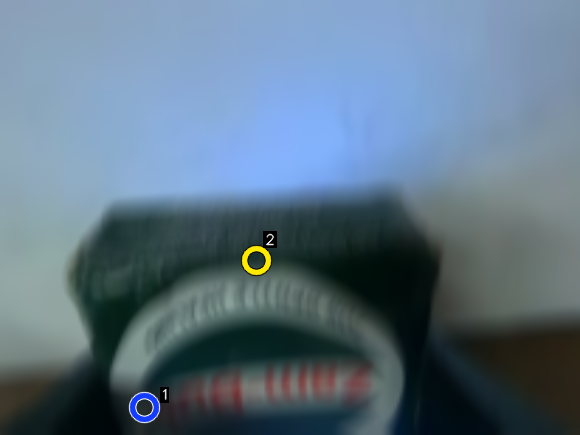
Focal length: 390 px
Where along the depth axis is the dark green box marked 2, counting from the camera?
~6.2 cm.
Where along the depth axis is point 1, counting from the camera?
~6.8 cm.
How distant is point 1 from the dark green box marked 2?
~3.5 cm.
